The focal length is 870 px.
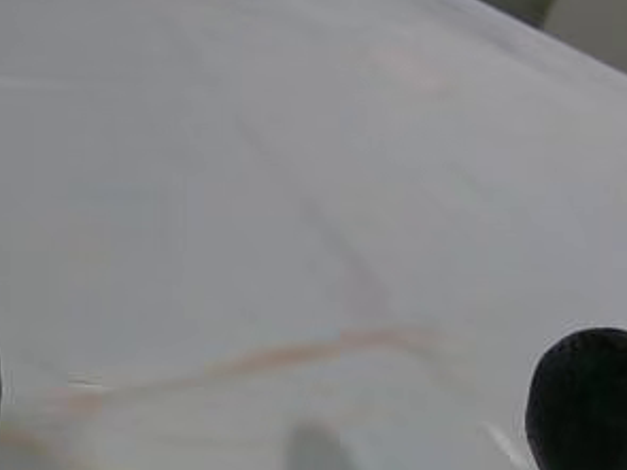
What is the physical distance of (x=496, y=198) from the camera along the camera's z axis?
345 millimetres

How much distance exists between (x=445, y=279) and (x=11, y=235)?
0.437ft

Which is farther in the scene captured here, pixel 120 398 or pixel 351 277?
pixel 351 277

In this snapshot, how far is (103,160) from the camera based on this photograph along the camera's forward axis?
215mm

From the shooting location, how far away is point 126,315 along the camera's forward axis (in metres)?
0.167

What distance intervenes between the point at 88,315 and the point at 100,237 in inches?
1.16

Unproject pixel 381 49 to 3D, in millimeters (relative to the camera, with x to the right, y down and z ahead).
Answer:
(34, -95, 459)

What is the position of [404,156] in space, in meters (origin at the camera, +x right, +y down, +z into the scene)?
(0.034, -0.030, 0.335)

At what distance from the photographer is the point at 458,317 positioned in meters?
0.240

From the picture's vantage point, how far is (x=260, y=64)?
34.4 centimetres

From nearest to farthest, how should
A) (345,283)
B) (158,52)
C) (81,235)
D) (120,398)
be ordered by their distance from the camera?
(120,398) → (81,235) → (345,283) → (158,52)

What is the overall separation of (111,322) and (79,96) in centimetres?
9.9

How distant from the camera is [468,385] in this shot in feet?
0.692

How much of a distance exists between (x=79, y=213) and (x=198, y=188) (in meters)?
0.046

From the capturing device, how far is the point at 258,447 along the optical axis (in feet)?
0.506

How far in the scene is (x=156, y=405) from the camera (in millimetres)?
150

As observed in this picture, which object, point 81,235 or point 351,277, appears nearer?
point 81,235

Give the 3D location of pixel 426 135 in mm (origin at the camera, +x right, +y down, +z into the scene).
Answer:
(46, -42, 373)

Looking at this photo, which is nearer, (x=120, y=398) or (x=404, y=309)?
(x=120, y=398)

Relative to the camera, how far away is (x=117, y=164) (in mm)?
217

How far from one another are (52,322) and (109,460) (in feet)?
0.107

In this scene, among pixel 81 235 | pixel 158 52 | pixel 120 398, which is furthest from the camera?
pixel 158 52

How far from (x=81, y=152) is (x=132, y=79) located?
61mm
